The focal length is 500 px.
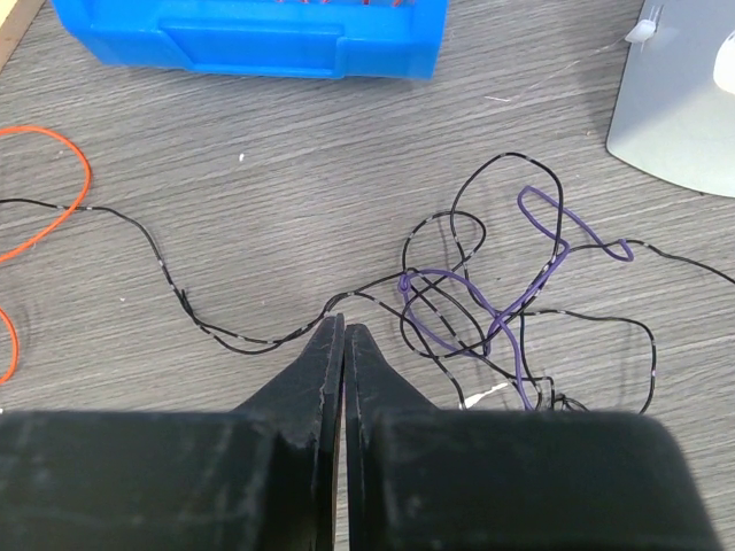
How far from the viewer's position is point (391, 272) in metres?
0.243

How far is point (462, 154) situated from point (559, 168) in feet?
0.159

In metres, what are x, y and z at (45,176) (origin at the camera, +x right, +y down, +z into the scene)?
(-0.164, -0.051, 0.246)

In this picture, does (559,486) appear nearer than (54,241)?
Yes

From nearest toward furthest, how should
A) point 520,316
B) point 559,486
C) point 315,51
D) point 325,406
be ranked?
point 559,486 → point 325,406 → point 315,51 → point 520,316

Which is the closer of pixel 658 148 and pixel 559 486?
pixel 559 486

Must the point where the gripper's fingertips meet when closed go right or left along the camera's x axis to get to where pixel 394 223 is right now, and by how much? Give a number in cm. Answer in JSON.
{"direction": "right", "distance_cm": 2.0}

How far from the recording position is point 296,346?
0.240m

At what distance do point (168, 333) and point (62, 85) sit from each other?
0.460 ft

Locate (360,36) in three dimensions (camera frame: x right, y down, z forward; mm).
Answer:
(-3, -94, 194)

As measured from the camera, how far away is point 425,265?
24.3 centimetres

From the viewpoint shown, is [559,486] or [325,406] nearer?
[559,486]

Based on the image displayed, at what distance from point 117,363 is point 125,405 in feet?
0.069

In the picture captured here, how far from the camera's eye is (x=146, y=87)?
250mm

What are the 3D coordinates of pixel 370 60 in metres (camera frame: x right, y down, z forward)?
(0.001, -0.091, 0.209)

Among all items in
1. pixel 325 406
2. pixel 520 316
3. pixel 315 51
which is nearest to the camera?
pixel 325 406

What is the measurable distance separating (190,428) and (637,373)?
9.93 inches

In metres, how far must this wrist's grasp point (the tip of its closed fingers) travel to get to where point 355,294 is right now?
0.092

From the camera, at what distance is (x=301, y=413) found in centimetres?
8.0

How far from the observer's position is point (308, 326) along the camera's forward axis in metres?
0.231

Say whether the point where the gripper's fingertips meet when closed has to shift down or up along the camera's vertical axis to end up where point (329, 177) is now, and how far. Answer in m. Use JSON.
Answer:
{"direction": "up", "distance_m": 0.066}

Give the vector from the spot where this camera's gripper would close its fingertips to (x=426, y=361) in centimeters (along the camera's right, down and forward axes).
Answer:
(3.6, 2.4, 9.0)

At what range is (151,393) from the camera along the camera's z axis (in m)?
0.238

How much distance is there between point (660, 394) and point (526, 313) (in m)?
0.075

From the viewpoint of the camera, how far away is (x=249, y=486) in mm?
36

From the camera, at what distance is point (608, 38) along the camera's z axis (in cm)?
25.2

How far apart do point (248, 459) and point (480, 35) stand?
0.865ft
